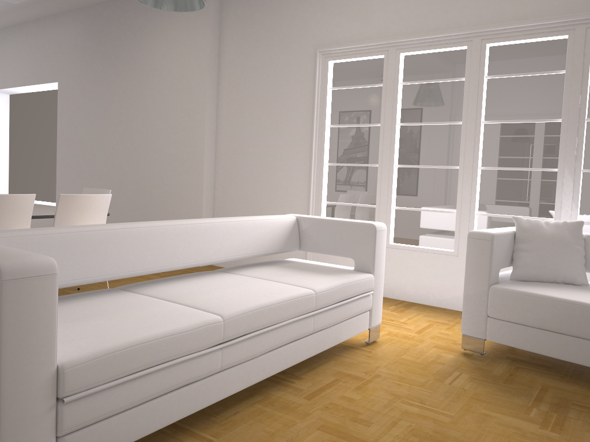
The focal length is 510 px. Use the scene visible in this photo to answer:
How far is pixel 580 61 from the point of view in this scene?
4032 mm

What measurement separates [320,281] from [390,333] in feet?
3.55

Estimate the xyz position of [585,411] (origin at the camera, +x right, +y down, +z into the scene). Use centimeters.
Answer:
(149, 104, 263)

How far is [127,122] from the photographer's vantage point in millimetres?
6976

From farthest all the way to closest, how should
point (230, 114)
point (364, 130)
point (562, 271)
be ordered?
point (230, 114)
point (364, 130)
point (562, 271)

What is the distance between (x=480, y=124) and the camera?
14.7 ft

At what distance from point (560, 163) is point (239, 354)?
10.4 ft

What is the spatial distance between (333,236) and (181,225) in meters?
1.19

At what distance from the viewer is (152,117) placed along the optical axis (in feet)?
21.9

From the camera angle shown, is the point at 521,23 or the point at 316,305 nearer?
the point at 316,305

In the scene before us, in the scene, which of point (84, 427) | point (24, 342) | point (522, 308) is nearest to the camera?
point (24, 342)

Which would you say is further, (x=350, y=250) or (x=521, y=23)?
(x=521, y=23)

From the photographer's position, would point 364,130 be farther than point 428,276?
Yes

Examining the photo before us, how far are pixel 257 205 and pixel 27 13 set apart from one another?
17.0 ft

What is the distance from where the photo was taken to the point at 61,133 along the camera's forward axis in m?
7.89

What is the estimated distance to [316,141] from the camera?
5438 millimetres

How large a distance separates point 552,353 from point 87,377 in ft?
8.65

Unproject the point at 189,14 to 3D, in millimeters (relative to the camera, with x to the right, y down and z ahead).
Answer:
(-1293, -2394, 6245)

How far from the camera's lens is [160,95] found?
6.58 m

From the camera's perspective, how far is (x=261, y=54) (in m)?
5.86

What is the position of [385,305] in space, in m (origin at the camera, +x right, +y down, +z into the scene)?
(0.83, 0.88, 4.69)

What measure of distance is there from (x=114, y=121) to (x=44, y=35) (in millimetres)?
2342

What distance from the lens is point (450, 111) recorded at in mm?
4677
